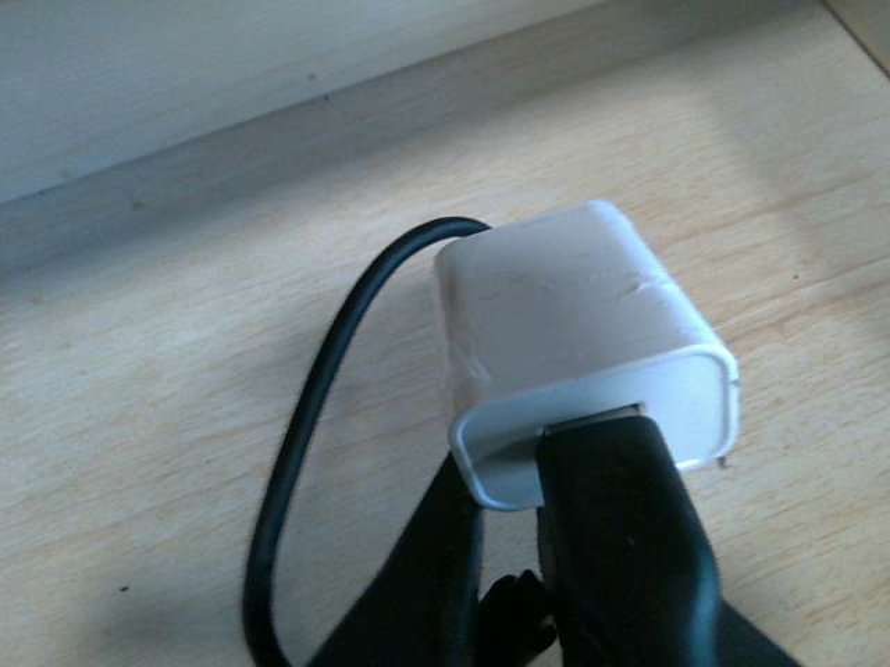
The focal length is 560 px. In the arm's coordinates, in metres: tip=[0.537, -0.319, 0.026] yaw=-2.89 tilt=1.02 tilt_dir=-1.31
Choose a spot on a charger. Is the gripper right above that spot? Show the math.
Charger: at (570, 320)
Going straight down, the gripper lands at: (493, 458)
Error right in the picture ≈ 0.009 m
Error up in the picture ≈ 0.011 m
Picture right, in the arm's axes = (cos(yaw), sin(yaw)) = (cos(-2.89), sin(-2.89)) = (-0.969, -0.249)
Picture up, in the arm's axes = (-sin(yaw), cos(yaw)) = (0.249, -0.969)
Move = error right × picture right + error up × picture up = 0.009 × (-0.969, -0.249) + 0.011 × (0.249, -0.969) = (-0.006, -0.013) m
Target = tip + move = (0.537, -0.319) + (-0.006, -0.013) = (0.531, -0.332) m
Length of the move = √((-0.006)² + (-0.013)²) = 0.014 m
Lined up (within 0.02 m)? 0.014 < 0.02, so yes
